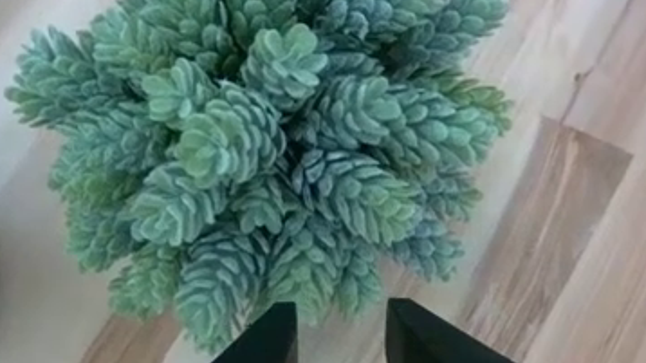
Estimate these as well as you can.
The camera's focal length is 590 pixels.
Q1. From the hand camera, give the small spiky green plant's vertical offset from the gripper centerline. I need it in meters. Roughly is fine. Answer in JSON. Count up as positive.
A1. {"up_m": 0.03}

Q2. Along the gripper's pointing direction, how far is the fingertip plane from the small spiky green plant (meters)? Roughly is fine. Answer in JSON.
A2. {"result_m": 0.05}

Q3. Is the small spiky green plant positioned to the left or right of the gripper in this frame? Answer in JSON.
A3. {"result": "left"}

